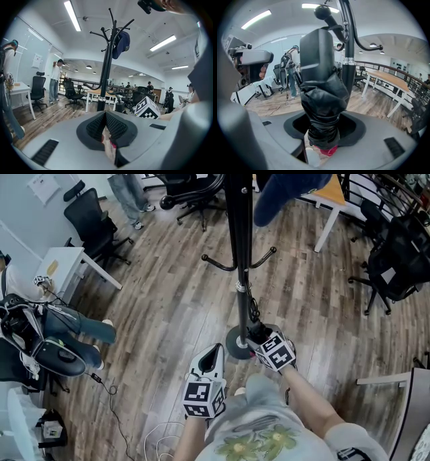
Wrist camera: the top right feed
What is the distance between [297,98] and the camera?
1.455m

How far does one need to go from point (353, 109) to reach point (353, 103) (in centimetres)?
20.4

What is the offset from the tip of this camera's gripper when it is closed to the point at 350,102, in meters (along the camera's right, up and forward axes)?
(0.698, -0.435, 1.068)

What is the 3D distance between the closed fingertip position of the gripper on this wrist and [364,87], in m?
1.543

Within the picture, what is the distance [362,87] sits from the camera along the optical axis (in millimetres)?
1728

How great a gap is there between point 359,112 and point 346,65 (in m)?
1.241

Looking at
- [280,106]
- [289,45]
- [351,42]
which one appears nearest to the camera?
[351,42]

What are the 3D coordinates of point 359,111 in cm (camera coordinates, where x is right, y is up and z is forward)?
(80.1, -62.0, 89.7)

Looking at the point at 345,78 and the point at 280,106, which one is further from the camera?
the point at 280,106

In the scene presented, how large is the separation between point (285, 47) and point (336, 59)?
2512 mm

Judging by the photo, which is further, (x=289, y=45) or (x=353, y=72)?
(x=289, y=45)

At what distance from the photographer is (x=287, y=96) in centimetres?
155.8

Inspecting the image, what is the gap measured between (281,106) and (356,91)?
244.5cm

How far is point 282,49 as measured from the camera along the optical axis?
1693 mm

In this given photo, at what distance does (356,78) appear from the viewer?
145.3 centimetres

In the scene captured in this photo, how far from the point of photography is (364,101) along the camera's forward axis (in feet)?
3.672

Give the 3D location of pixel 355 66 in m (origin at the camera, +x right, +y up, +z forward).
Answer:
(0.100, 0.058, 0.141)

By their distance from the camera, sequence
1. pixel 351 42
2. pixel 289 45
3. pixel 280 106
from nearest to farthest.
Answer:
pixel 351 42 → pixel 280 106 → pixel 289 45

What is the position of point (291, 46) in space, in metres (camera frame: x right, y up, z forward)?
(-1.509, 1.773, 1.820)

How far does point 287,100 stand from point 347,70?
1851 mm

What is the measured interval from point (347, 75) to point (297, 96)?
5.721 feet

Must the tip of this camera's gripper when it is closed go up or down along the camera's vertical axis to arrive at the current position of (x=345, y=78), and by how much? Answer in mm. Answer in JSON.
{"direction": "up", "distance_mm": 73}

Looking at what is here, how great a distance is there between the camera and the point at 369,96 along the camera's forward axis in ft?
4.051

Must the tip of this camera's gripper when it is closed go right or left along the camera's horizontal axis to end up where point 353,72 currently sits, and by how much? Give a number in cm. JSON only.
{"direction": "right", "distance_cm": 10.5}

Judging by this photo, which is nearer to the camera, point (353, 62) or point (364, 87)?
point (353, 62)

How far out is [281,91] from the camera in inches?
70.04

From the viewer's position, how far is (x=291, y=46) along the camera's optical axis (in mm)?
1802
